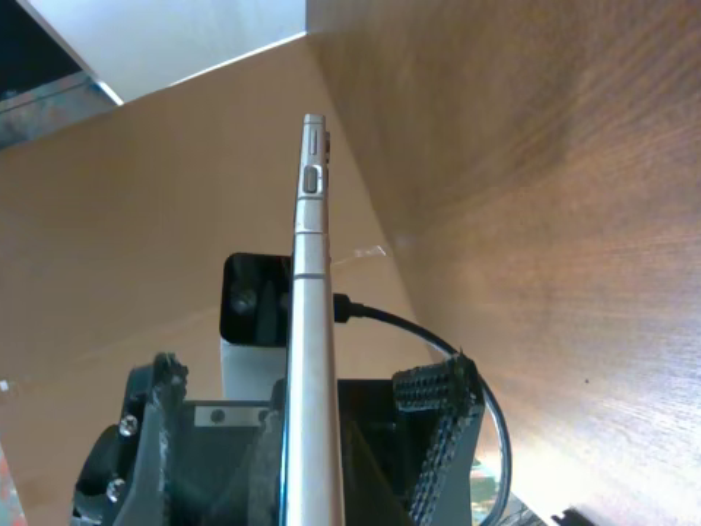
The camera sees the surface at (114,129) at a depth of eighty-four centimetres.
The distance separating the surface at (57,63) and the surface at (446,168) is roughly seventy-seven centimetres.
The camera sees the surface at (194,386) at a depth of eighty-three centimetres.
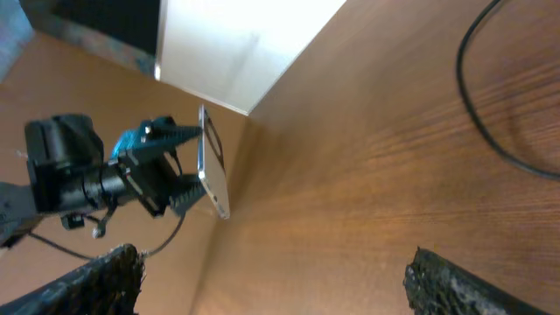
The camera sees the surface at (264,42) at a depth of seventy-seven centimetres.
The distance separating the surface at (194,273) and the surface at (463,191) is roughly ninety centimetres.
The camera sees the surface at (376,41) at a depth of forty-four centimetres.
